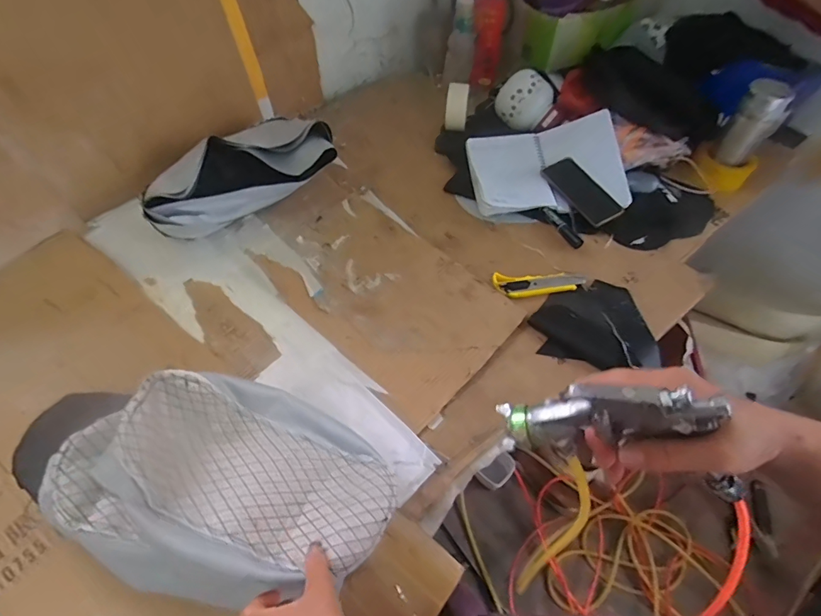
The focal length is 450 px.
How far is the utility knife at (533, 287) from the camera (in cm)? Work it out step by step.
Edges: (492, 281), (586, 283)
Actual size across the view ~ 15.6 cm
Size in the image = sqrt((586 - 492)**2 + (283 - 281)**2) = 94 px
Distance from the camera = focal length * actual size / size in the image = 450 * 15.6 / 94 = 74.7 cm
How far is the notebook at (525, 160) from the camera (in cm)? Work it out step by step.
Edges: (473, 191), (622, 160)
Actual size across the view ~ 28.9 cm
Size in the image = sqrt((622 - 473)**2 + (191 - 160)**2) = 152 px
Distance from the camera = focal length * actual size / size in the image = 450 * 28.9 / 152 = 85.6 cm
